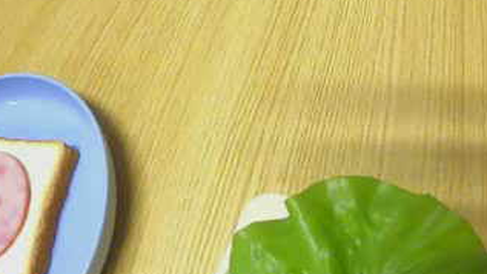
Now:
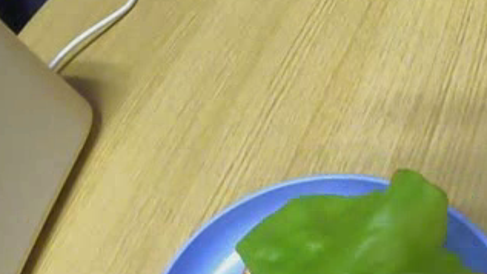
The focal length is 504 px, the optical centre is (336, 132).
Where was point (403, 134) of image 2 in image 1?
[72, 50]
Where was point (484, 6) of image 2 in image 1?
out of view
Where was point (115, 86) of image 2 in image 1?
out of view
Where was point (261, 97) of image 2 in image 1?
out of view
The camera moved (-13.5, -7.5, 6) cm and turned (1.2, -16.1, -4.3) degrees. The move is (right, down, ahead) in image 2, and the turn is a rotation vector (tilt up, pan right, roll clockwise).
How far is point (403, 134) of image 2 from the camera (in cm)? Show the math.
In image 1: (72, 50)
Lens distortion: too large to triangulate
Depth ≈ 32.2 cm
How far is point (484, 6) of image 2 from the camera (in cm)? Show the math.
In image 1: out of view, so can't triangulate
Depth ≈ 36.9 cm
